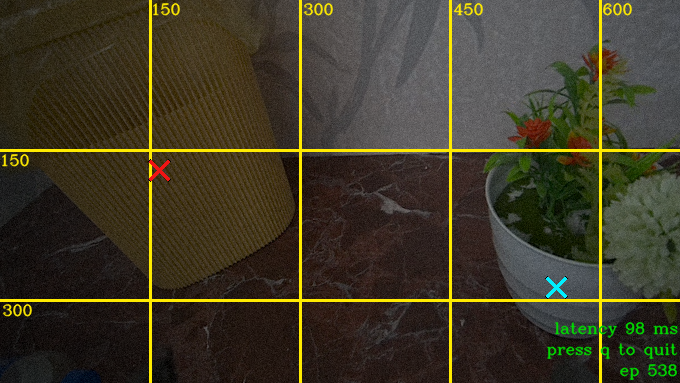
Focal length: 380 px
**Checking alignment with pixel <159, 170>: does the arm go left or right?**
Left

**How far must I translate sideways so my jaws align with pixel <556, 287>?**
Right 5.5 inches

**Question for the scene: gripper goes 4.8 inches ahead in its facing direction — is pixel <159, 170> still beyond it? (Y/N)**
Y

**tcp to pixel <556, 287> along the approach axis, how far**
5.2 inches

